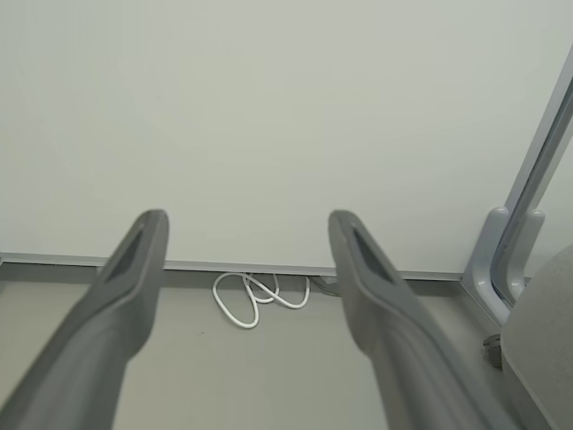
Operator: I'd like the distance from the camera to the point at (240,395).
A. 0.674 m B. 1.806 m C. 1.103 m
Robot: A
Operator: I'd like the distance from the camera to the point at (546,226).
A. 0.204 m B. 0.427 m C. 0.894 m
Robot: C
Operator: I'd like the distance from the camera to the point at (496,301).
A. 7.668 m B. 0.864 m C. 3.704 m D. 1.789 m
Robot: B
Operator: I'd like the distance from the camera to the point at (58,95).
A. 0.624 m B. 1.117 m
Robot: A
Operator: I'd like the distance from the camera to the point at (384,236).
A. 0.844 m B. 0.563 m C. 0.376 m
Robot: A
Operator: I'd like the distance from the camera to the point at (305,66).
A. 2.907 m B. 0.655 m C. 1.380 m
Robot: B
